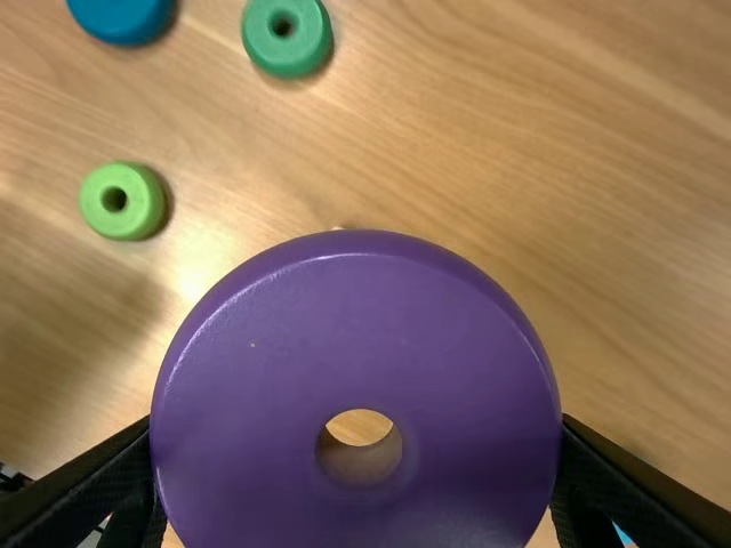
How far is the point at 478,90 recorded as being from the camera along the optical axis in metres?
0.299

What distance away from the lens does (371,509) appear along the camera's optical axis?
0.264 ft

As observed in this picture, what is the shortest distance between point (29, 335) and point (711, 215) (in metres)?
0.487

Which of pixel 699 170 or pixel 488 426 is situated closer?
pixel 488 426

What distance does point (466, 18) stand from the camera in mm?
295

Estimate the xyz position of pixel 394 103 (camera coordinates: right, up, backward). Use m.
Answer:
(0.025, 0.117, -0.300)

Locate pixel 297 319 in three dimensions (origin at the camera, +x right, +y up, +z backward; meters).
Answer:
(-0.010, -0.007, -0.074)

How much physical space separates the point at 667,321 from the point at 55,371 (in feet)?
1.433

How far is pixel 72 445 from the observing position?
1.045 feet

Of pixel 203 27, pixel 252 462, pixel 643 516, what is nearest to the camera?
pixel 643 516

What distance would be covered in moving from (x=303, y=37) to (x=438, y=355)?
0.266m

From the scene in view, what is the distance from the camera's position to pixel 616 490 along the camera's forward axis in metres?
0.065

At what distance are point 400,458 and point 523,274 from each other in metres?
0.252

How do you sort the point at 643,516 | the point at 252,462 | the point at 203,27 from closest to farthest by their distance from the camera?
the point at 643,516
the point at 252,462
the point at 203,27

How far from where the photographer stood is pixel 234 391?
0.250 feet

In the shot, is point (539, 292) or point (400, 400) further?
point (539, 292)

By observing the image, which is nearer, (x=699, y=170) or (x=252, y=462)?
(x=252, y=462)

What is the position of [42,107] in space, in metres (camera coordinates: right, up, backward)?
(-0.218, 0.116, -0.303)

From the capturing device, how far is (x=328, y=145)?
0.303 meters

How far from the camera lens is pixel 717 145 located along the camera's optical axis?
299mm

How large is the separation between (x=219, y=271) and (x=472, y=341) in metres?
0.261

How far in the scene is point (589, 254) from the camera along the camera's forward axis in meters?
0.306

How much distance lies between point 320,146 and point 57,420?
27.3 centimetres
